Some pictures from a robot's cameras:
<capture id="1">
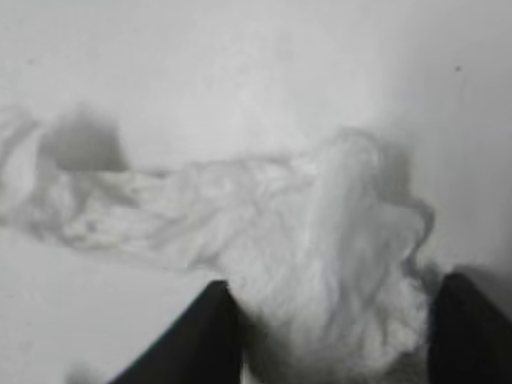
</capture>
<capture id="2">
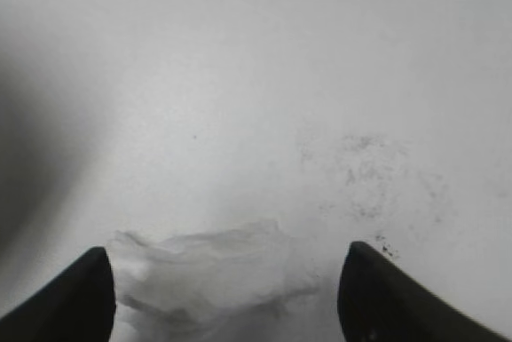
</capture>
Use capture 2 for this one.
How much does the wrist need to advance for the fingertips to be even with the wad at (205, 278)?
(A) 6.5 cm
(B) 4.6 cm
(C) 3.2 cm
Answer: (C) 3.2 cm
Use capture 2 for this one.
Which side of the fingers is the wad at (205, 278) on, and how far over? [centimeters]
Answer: left: 0.8 cm
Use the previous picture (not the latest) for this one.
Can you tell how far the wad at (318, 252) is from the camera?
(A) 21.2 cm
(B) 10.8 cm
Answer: (B) 10.8 cm
